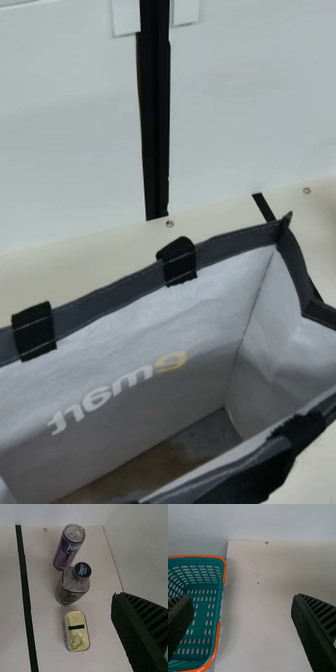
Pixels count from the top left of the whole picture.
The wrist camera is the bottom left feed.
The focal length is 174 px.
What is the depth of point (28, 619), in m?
0.467
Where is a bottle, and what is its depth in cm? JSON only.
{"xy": [72, 584], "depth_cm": 39.1}
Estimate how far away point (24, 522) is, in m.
0.574
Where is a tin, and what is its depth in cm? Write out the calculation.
Location: (76, 632)
Edges: (72, 611), (78, 651)
Apparent size = sqrt((78 - 72)**2 + (651 - 611)**2) = 40 px
Real size ~ 9.8 cm
Distance from the camera = focal length * real size / apparent size = 174 * 9.8 / 40 = 42.6 cm
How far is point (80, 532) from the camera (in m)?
0.425
